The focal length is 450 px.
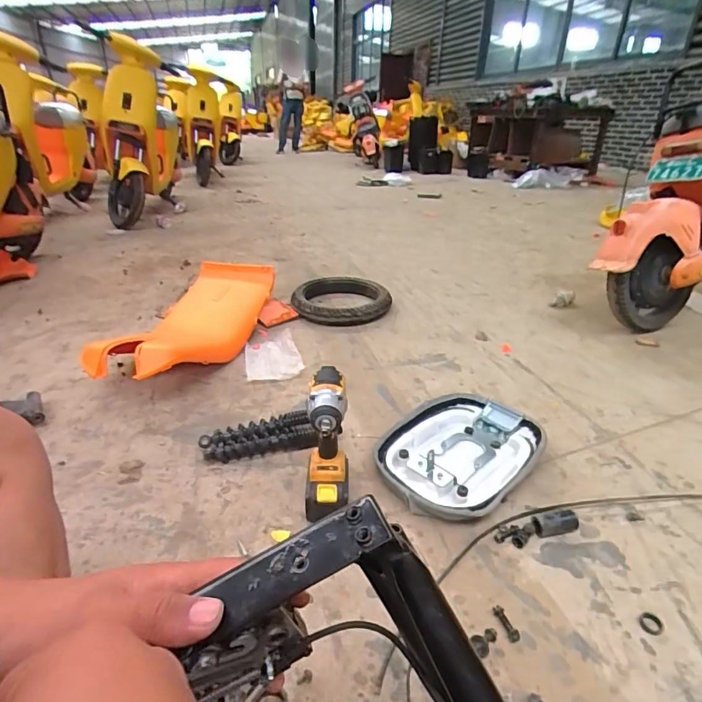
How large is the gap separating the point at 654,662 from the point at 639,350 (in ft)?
3.458

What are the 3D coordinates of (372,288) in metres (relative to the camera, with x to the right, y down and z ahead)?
(0.080, -0.237, 1.681)

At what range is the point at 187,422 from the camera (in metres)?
1.037

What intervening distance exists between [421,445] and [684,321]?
3.951ft

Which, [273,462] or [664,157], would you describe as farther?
[664,157]

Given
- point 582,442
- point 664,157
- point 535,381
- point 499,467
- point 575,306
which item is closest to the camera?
point 499,467

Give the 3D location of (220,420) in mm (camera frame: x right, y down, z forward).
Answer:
(-307, 163, 1051)

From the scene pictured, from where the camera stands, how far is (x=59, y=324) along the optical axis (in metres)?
1.461

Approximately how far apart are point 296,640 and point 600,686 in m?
0.546

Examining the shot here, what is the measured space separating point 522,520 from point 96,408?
966mm

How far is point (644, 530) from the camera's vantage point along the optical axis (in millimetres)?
791

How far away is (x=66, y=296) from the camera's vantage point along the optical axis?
1627 mm

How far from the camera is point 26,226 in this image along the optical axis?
1812mm

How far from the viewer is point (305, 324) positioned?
1.511 m

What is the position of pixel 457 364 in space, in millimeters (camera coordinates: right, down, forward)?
(311, 41, 1299)

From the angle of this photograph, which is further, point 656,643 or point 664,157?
point 664,157

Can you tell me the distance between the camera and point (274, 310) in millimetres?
1607

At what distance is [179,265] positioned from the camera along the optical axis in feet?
6.436

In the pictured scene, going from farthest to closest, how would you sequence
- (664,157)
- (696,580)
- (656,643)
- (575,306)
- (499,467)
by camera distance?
(575,306)
(664,157)
(499,467)
(696,580)
(656,643)

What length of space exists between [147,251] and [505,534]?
2.055 m

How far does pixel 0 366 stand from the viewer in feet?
4.078

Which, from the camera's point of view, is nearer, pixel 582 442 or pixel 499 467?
pixel 499 467

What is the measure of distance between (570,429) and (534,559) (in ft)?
1.331
